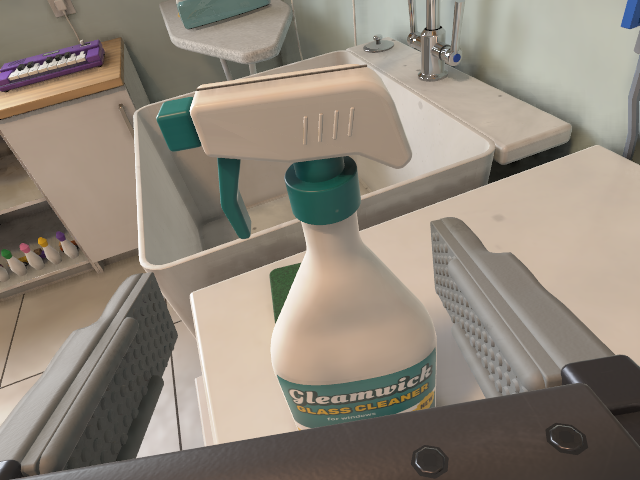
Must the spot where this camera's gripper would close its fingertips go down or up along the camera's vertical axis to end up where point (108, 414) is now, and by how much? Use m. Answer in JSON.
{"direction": "down", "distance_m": 0.029}

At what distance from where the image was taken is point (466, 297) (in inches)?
4.27

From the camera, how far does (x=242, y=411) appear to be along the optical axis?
1.178 ft

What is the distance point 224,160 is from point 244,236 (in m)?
0.041

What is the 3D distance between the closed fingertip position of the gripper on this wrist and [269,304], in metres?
0.300

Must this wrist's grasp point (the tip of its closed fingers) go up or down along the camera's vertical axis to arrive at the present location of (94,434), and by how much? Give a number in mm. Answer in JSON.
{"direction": "down", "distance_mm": 30}

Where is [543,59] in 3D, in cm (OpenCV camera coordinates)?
(32.1, -26.0, 62.2)

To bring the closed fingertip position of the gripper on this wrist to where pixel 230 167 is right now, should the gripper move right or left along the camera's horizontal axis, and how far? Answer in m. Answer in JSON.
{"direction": "left", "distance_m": 0.030}

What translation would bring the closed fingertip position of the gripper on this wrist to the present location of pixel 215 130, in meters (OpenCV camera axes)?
(-0.032, -0.056, 0.012)

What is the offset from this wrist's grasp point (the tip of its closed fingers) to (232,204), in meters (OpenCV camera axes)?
(-0.031, -0.030, 0.040)

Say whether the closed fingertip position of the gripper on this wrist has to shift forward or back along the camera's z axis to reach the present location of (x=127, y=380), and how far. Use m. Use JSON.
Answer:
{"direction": "back", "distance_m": 0.034}

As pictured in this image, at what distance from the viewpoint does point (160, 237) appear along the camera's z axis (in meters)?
0.643

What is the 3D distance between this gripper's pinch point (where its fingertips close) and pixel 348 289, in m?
0.069

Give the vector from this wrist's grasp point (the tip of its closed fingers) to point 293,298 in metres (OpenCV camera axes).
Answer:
(-0.007, 0.018, 0.085)

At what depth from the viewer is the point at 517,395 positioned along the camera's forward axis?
0.063m

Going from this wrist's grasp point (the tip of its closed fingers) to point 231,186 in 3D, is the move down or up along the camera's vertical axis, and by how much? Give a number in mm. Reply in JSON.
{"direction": "up", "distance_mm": 37}

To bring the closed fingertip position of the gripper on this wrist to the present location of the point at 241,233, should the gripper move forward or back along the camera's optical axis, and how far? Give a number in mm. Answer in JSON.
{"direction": "forward", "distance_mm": 51}

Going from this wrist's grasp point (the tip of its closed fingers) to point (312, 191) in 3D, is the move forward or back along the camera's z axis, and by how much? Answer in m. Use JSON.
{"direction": "forward", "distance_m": 0.029}
